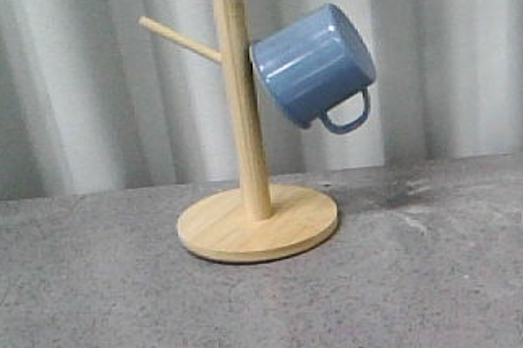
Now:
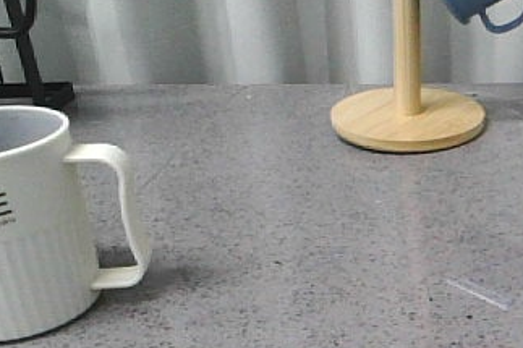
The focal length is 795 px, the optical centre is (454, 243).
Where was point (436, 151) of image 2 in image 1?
[290, 257]
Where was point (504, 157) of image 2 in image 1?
[360, 256]
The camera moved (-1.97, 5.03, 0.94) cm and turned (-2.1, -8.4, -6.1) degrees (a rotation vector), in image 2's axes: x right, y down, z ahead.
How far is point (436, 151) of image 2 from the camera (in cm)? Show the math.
In image 1: (290, 257)
Lens distortion: small
Corrected for the turn = (290, 257) rotated by (2.1, 8.4, 6.1) degrees = (410, 217)
Parallax in y = 217 - 151 = 66 px
Pixels from centre = 217 - 243 = -26 px
Depth = (focal length · move down - pixels from centre · move ahead) / parallax = (795 · 5.03 - (-26) · 0.94) / 66 = (3998.85 - (-24.44)) / 66 = 4023.29 / 66 = 61.0 cm
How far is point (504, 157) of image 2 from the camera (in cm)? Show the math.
In image 1: (360, 256)
Lens distortion: small
Corrected for the turn = (360, 256) rotated by (2.1, 8.4, 6.1) degrees = (477, 223)
Parallax in y = 223 - 157 = 66 px
Pixels from centre = 223 - 243 = -20 px
Depth = (focal length · move down - pixels from centre · move ahead) / parallax = (795 · 5.03 - (-20) · 0.94) / 66 = (3998.85 - (-18.8)) / 66 = 4017.65 / 66 = 60.9 cm
